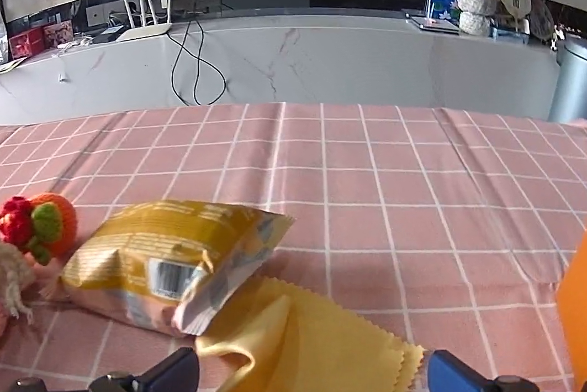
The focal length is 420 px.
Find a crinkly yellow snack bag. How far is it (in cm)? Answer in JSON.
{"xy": [163, 264], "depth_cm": 17.3}
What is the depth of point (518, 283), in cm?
21.7
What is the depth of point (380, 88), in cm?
130.4
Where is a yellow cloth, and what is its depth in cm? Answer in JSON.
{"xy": [322, 381], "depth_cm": 17.1}
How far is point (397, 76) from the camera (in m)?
1.27
